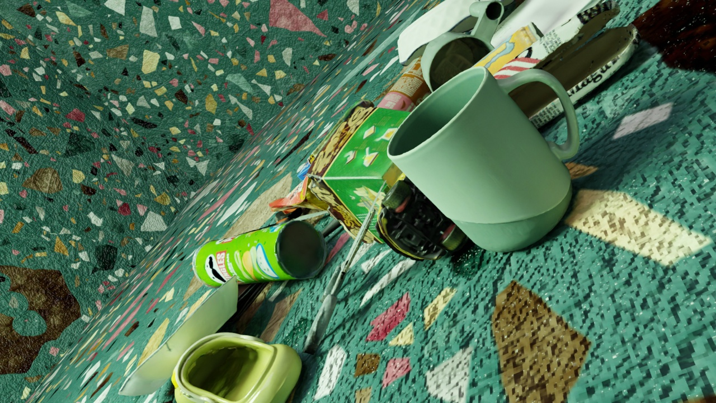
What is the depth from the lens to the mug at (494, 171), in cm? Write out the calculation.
Opposite edges: (433, 91), (562, 218)
Real size across the view ≈ 12.1 cm
Apparent size = √((562 − 433)² + (218 − 91)²) = 181 px
Focal length ≈ 510 px
Distance = focal length × real size ÷ apparent size = 510 × 12.1 ÷ 181 = 34.1 cm
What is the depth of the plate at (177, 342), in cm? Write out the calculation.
Opposite edges: (121, 395), (236, 282)
Real size across the view ≈ 20.3 cm
Apparent size = √((236 − 121)² + (395 − 282)²) = 161 px
Distance = focal length × real size ÷ apparent size = 510 × 20.3 ÷ 161 = 64.3 cm
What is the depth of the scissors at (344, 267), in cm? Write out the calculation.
Opposite edges: (384, 181), (311, 354)
Real size across the view ≈ 16.4 cm
Apparent size = √((384 − 311)² + (354 − 181)²) = 188 px
Distance = focal length × real size ÷ apparent size = 510 × 16.4 ÷ 188 = 44.5 cm
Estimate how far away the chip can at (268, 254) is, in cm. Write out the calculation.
Opposite edges: (192, 259), (327, 247)
Real size across the view ≈ 17.7 cm
Apparent size = √((327 − 192)² + (259 − 247)²) = 136 px
Distance = focal length × real size ÷ apparent size = 510 × 17.7 ÷ 136 = 66.4 cm
